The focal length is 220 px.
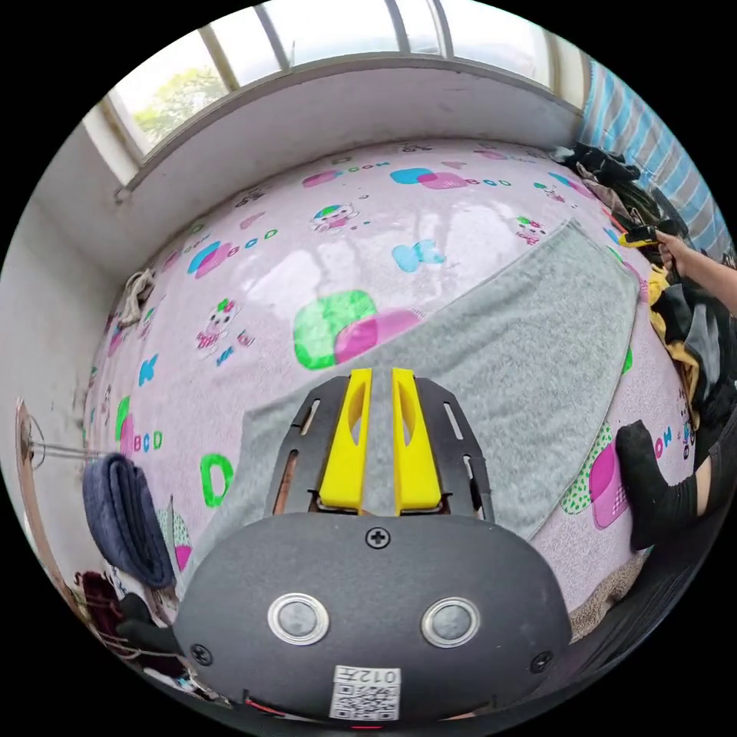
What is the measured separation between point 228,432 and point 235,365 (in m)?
0.103

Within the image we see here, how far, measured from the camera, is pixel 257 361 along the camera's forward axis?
0.291 meters

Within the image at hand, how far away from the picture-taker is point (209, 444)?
0.254 m

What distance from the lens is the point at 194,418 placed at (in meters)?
0.274

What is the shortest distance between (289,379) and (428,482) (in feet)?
0.792

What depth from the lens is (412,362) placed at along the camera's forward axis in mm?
228

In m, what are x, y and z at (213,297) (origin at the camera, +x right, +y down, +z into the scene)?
(-0.340, -0.166, 0.372)

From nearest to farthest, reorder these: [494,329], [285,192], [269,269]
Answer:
1. [494,329]
2. [269,269]
3. [285,192]

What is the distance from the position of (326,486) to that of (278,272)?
407 millimetres

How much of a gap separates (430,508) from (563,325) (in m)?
0.296

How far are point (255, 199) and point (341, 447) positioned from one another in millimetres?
916

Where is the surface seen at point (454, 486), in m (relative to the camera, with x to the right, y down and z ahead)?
(0.028, 0.038, 0.064)

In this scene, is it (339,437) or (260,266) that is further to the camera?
(260,266)

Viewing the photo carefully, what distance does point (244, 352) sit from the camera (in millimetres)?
301

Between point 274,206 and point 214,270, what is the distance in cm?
27.7

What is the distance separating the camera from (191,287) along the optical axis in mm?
413

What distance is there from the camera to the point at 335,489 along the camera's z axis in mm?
64

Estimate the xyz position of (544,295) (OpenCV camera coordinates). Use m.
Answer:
(0.241, -0.110, 0.231)

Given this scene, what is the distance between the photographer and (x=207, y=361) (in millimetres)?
309

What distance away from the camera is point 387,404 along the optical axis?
0.217 m

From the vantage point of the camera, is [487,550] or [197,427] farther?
[197,427]

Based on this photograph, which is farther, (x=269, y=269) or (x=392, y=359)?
(x=269, y=269)

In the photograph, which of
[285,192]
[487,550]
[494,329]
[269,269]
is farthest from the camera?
[285,192]
